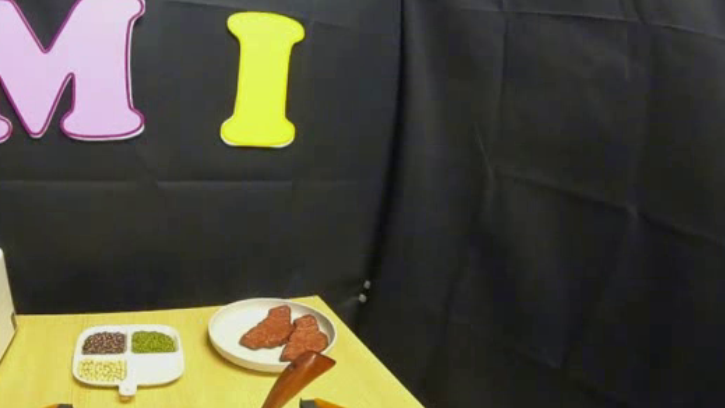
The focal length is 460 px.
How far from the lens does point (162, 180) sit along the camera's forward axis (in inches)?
30.53

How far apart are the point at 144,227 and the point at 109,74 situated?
13.31 inches

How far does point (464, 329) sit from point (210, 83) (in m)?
0.807

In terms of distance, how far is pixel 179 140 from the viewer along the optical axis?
780 millimetres

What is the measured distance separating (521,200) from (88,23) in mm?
929

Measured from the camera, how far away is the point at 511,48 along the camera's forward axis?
918mm

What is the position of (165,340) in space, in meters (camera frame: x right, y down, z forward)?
(-0.285, 0.238, 0.597)

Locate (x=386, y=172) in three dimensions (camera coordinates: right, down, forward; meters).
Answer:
(0.062, -0.086, 1.112)

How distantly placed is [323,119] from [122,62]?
1.473 feet

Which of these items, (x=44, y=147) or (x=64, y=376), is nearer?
(x=64, y=376)

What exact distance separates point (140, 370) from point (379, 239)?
0.743 meters

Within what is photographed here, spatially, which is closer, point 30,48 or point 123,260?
point 30,48

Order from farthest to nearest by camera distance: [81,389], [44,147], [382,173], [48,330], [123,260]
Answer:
[382,173], [123,260], [44,147], [48,330], [81,389]

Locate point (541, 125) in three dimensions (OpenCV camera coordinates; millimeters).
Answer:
(398, -180, 885)

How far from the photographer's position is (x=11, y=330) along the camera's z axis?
1.622 feet

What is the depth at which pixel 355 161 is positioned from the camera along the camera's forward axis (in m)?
1.046

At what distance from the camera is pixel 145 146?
2.431 ft

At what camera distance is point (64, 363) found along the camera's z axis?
0.485m

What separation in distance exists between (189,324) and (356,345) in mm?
281

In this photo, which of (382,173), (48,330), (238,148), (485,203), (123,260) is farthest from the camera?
(382,173)

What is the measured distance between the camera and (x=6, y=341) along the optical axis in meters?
0.467

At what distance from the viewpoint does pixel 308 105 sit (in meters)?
0.938

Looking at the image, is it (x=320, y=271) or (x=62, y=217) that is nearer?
(x=62, y=217)
